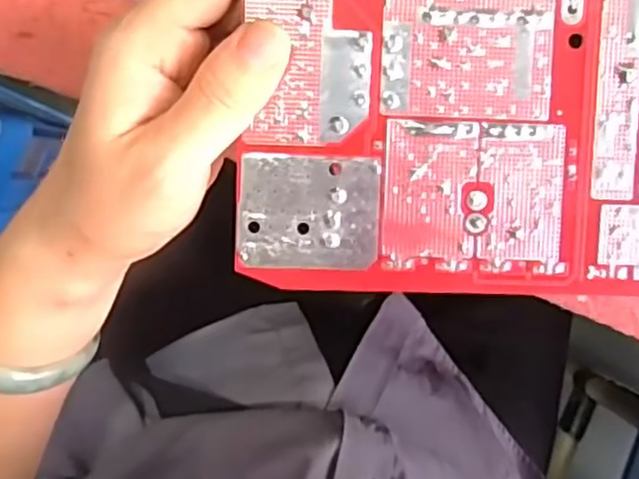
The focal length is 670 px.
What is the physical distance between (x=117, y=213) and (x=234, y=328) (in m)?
0.25

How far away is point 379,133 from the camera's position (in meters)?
0.21

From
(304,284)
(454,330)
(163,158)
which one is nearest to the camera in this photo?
(163,158)

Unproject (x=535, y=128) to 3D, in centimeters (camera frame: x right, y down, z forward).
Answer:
(6.8, -3.6, 20.6)

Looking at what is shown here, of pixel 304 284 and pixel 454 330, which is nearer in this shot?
pixel 304 284

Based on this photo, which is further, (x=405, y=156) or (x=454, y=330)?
(x=454, y=330)

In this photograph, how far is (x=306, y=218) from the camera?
0.694ft

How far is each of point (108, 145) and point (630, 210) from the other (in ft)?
0.53

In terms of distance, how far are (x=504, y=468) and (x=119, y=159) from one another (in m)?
0.30

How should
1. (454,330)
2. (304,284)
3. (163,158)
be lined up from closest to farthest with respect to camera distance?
(163,158)
(304,284)
(454,330)

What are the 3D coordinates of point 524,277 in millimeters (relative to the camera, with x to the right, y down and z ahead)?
(65, 11, 217)

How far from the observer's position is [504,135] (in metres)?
0.21

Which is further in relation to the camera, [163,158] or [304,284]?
[304,284]

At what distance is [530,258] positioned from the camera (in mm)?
216

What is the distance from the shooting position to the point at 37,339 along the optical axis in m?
0.25

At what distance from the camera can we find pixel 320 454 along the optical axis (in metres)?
0.32

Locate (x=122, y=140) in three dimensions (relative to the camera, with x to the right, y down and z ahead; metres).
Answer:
(-0.057, -0.030, 0.196)

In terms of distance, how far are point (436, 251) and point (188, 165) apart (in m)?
0.08

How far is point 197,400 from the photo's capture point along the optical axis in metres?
0.39

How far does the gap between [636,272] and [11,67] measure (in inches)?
9.26

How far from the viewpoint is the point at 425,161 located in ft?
0.68

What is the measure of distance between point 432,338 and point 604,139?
0.884 feet

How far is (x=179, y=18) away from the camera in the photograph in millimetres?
190
